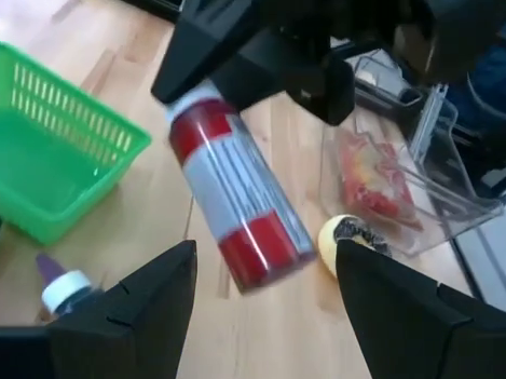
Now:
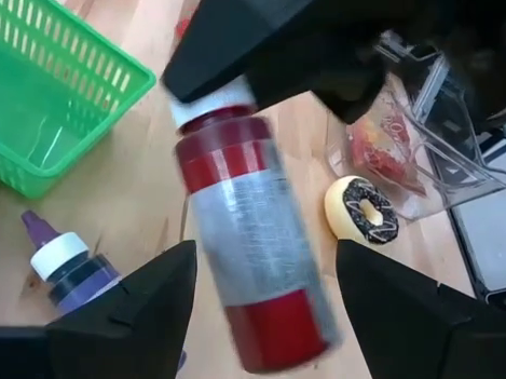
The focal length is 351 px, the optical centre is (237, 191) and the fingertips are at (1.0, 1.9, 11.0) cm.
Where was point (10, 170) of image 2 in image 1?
[28, 218]
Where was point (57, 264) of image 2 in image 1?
[64, 296]
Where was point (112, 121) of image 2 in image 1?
[116, 171]
